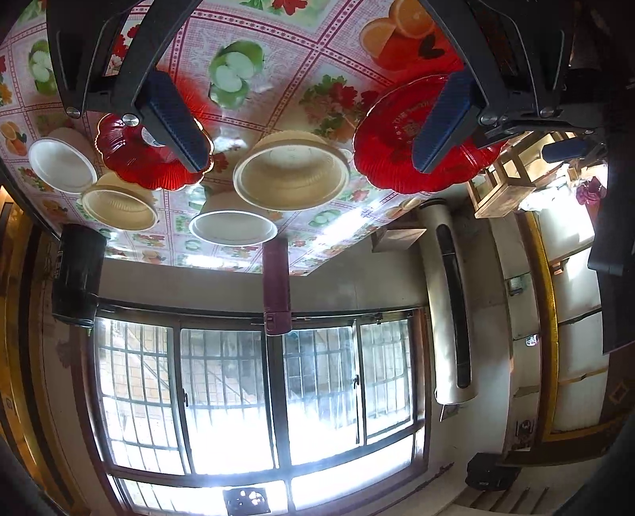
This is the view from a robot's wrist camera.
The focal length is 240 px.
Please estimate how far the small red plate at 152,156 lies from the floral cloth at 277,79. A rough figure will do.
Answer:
20 centimeters
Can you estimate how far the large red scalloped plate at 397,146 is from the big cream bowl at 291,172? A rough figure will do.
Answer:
15 centimeters
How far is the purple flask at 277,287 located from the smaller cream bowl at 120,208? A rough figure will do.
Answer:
37 centimeters
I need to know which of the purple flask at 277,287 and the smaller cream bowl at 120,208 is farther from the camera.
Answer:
The purple flask
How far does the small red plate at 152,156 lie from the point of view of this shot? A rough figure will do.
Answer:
27 centimeters
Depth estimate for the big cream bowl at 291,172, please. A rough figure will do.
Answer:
35 centimeters
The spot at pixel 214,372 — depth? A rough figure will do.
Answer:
136 centimeters
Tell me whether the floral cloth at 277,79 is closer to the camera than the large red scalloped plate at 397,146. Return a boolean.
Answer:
True
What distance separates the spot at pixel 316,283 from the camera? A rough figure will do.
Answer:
161 centimeters
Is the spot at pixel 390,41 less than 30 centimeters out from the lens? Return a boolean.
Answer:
True
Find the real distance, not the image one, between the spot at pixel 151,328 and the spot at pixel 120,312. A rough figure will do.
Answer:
25 centimeters
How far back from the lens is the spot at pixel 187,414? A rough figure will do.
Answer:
109 centimeters
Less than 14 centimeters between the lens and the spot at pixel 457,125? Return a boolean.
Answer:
True
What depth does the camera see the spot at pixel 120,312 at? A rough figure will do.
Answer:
109 centimeters
